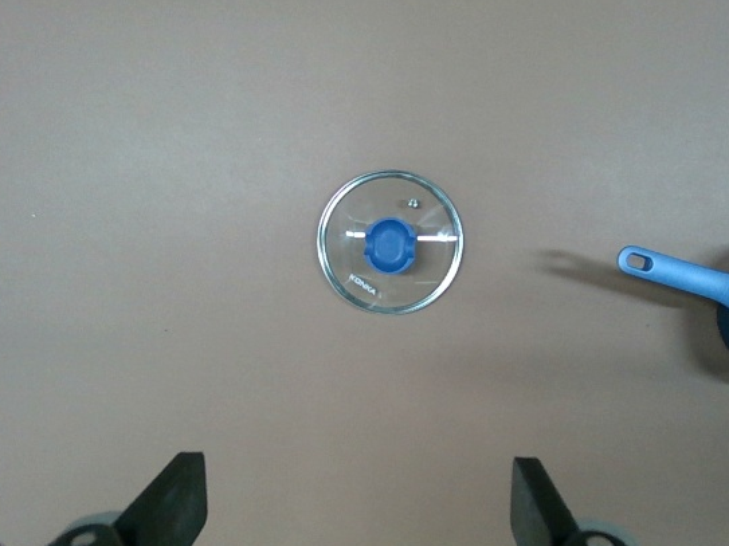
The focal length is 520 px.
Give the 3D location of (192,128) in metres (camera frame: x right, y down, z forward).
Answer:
(-0.201, -0.170, 0.625)

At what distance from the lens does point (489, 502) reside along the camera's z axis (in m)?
0.654

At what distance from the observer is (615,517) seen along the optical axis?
64.9 centimetres

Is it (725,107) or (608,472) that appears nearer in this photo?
(725,107)

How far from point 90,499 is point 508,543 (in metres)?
0.545

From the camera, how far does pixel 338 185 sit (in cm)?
62.5

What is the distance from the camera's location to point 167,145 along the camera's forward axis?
24.74 inches

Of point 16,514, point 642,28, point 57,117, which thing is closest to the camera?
point 642,28

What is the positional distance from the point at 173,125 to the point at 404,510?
1.820ft

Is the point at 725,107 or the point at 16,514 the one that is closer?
the point at 725,107

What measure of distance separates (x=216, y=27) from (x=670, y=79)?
53.2cm

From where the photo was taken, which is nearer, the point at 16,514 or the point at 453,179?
the point at 453,179

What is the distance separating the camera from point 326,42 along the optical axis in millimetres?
609

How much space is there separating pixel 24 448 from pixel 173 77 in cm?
50.1

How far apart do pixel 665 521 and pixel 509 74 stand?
602 mm

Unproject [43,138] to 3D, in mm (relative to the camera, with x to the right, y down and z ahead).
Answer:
(-377, -158, 634)

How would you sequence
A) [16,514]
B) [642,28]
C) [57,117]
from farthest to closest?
[16,514]
[57,117]
[642,28]

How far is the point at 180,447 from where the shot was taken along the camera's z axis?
0.664 metres

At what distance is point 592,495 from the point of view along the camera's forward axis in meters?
0.647

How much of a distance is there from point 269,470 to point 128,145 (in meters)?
0.433

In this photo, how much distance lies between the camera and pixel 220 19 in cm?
61.2

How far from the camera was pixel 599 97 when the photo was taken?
60.1 cm

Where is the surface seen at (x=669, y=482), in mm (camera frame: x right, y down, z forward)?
(396, 272, 641)
